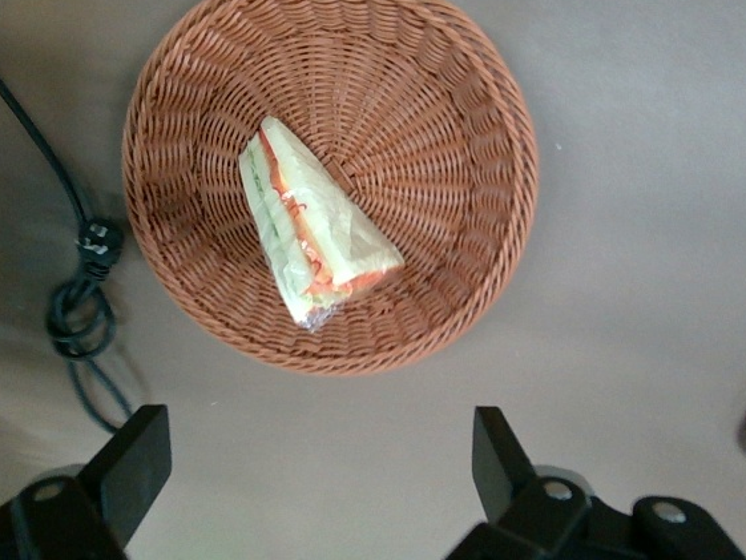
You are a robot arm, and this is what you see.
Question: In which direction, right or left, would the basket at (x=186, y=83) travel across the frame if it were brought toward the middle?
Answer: Right

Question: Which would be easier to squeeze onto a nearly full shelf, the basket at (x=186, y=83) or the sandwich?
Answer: The sandwich

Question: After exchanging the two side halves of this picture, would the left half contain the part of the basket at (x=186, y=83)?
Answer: No

